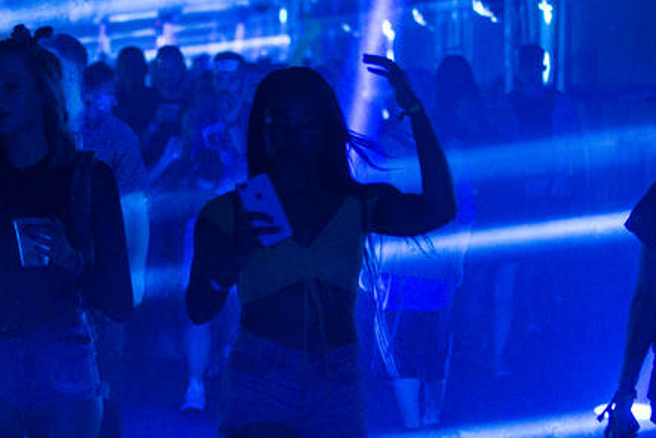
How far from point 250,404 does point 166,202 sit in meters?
6.16

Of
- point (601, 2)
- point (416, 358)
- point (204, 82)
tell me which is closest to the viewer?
point (416, 358)

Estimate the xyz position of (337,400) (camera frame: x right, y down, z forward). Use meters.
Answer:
(0.02, 0.47, 4.32)

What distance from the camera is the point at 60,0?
2818 centimetres

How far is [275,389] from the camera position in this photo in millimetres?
4262

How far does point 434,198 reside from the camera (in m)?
4.42

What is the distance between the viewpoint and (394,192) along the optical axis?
4.49m

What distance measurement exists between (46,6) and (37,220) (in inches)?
963

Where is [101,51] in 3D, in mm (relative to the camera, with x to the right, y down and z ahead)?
(-4725, -3501, 33881)

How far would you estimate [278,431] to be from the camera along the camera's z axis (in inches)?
168

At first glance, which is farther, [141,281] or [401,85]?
[141,281]

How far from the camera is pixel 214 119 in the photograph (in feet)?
32.9

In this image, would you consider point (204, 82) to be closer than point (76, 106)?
No

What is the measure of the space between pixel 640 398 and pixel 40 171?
579cm

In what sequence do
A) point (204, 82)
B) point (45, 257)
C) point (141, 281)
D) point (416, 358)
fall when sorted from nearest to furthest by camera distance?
point (45, 257)
point (141, 281)
point (416, 358)
point (204, 82)

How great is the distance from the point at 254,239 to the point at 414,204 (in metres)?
0.45

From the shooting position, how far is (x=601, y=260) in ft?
42.4

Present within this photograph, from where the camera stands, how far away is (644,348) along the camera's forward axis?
5.08 m

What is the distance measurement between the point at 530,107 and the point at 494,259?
1.36 meters

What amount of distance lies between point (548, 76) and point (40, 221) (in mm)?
18015

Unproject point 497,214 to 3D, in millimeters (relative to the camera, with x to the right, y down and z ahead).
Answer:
(1080, -30, 10469)

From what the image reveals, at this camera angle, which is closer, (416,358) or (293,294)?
(293,294)

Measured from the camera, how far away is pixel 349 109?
15.3 meters
